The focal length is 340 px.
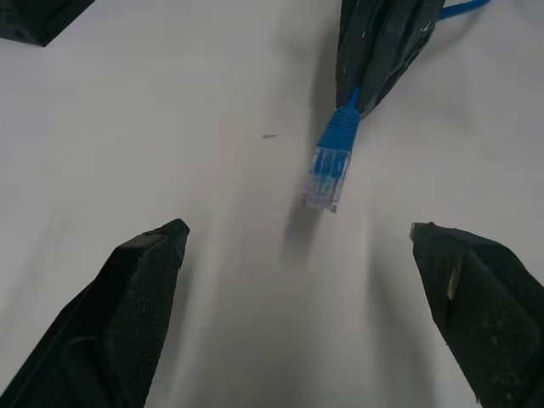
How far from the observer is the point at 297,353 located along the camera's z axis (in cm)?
11.7

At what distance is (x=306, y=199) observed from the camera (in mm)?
108

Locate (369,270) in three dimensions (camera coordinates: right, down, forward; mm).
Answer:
(38, 26, 132)

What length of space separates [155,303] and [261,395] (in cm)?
5.6

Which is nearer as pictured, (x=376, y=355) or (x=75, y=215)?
(x=376, y=355)

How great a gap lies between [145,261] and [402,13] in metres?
0.12

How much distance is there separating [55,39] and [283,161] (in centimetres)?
18.9

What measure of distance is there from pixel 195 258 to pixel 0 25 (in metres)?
0.21

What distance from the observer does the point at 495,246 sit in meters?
0.07

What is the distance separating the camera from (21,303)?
0.428ft

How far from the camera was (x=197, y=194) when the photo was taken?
15.3cm

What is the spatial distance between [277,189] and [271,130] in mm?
37

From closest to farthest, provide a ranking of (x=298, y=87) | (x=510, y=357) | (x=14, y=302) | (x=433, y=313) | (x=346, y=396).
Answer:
(x=510, y=357) → (x=433, y=313) → (x=346, y=396) → (x=14, y=302) → (x=298, y=87)

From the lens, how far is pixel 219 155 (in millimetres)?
164

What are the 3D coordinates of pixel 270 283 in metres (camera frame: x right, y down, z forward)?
(-0.001, 0.031, 0.131)

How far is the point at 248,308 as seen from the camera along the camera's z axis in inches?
4.96

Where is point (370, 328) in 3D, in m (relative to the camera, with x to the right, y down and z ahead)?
(0.035, 0.044, 0.120)

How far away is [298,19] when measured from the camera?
216mm

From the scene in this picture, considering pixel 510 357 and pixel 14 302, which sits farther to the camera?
pixel 14 302

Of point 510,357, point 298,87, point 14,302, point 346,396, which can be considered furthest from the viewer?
point 298,87

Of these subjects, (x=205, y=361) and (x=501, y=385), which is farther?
(x=205, y=361)

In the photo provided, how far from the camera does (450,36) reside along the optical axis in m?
0.20

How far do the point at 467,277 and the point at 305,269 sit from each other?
68mm
